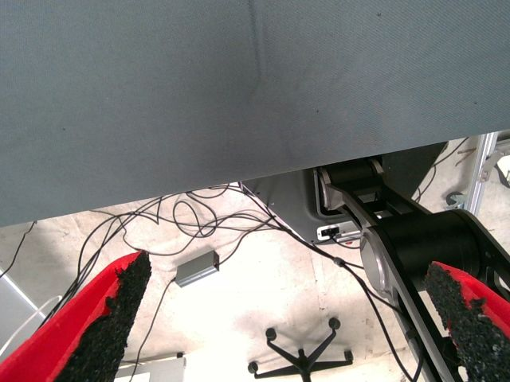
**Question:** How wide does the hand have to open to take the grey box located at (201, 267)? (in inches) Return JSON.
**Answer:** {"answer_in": 3.7}

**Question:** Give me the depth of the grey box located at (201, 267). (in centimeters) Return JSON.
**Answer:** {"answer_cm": 142.3}

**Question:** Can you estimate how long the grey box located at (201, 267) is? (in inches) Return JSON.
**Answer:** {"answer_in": 8.6}

